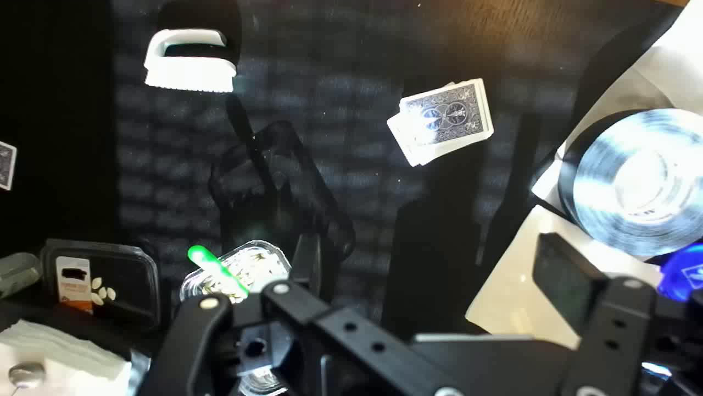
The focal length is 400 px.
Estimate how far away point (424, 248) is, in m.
0.50
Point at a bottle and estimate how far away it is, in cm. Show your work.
Position in the image: (20, 265)
Edges: (20, 252), (20, 289)
Span in the image = 289 - 252 = 37 px
Real span: about 5.3 cm
Distance from the camera = focal length * real span / span in the image = 400 * 5.3 / 37 = 57.3 cm
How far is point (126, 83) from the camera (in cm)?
50.3
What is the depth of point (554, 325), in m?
0.49
